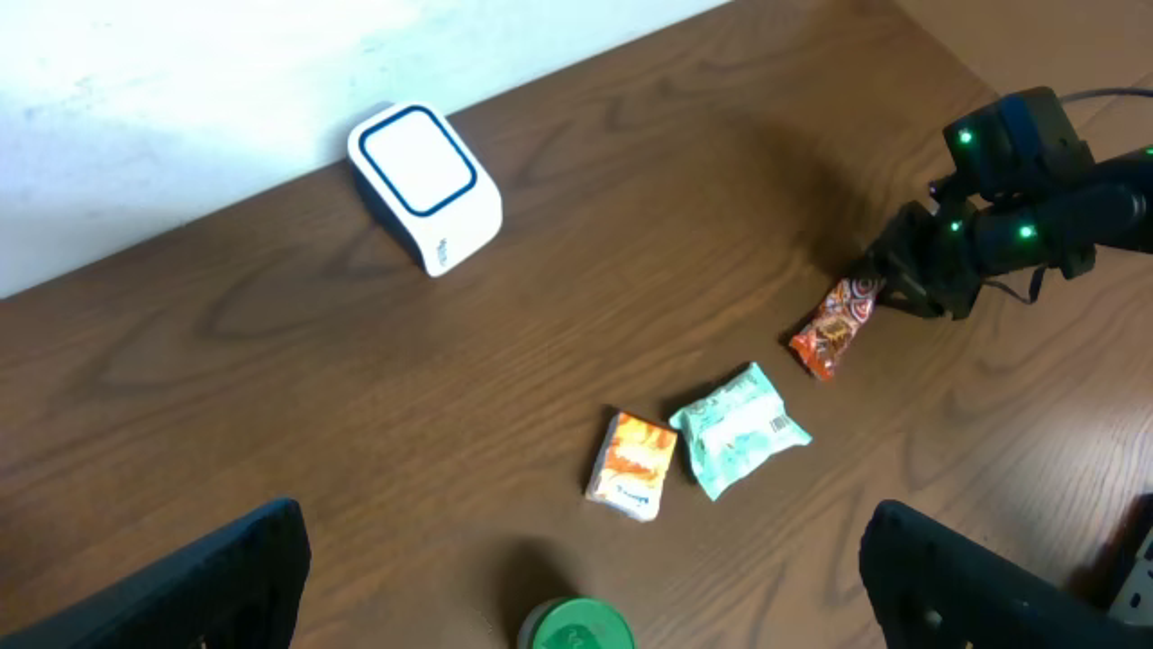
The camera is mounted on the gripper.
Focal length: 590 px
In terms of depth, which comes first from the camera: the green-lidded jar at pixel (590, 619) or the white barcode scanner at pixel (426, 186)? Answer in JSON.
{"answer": "green-lidded jar"}
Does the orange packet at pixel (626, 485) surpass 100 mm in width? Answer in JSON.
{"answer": false}
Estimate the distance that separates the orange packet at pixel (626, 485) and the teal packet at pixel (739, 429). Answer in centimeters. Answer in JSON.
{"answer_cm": 11.6}
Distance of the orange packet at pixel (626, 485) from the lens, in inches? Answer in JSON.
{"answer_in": 17.9}
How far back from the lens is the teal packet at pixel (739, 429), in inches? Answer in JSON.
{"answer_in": 19.7}
